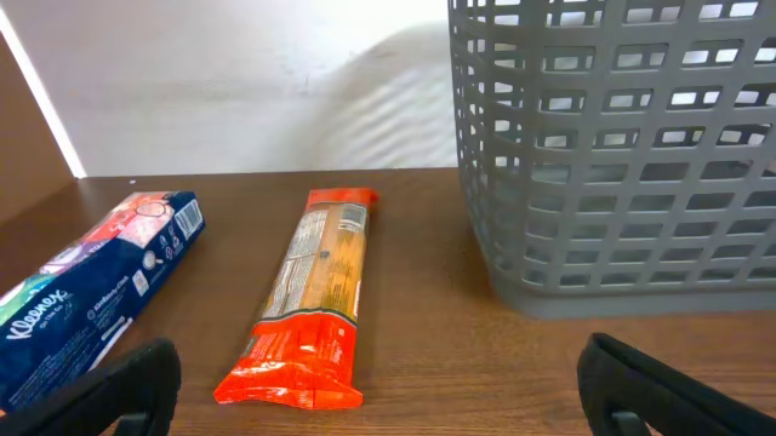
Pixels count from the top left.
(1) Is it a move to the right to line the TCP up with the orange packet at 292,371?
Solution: no
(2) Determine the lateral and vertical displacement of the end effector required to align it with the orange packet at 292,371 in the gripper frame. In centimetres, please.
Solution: left: 6.3 centimetres; down: 13.3 centimetres
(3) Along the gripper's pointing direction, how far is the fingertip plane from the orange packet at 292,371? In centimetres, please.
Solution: 11.9 centimetres
